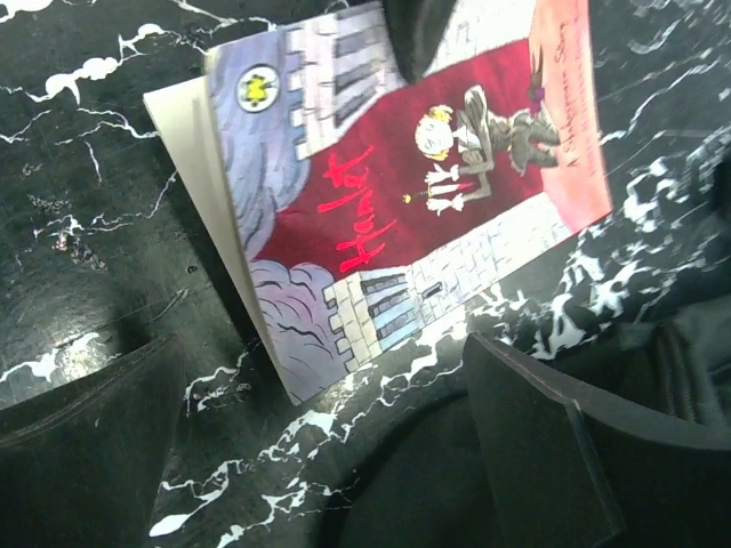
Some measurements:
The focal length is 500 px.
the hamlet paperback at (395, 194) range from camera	20.1 centimeters
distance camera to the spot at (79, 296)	18.3 centimeters
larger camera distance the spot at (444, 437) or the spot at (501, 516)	The spot at (444, 437)
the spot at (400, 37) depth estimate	15.7 centimeters
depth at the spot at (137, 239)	19.1 centimeters
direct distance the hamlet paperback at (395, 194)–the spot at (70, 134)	13.0 centimeters
